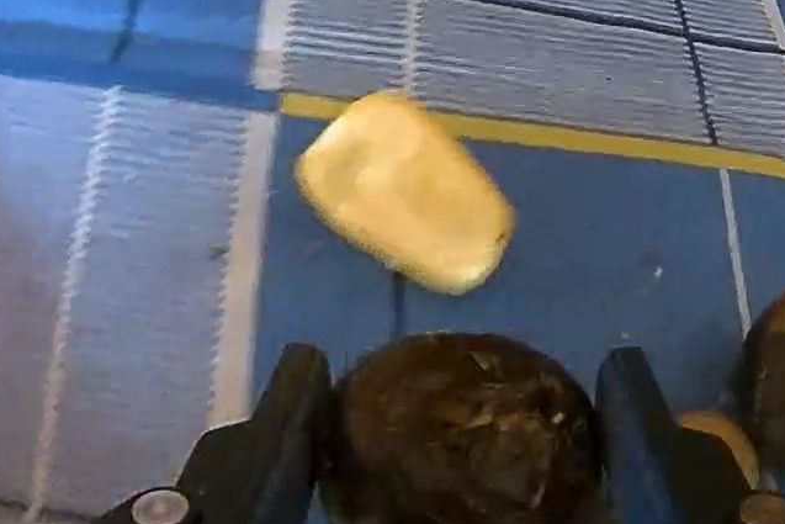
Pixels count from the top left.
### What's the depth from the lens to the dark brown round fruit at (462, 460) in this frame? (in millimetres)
97 mm.

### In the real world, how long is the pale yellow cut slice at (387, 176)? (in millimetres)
47 mm.

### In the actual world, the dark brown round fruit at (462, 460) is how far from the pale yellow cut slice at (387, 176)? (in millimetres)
74 mm.

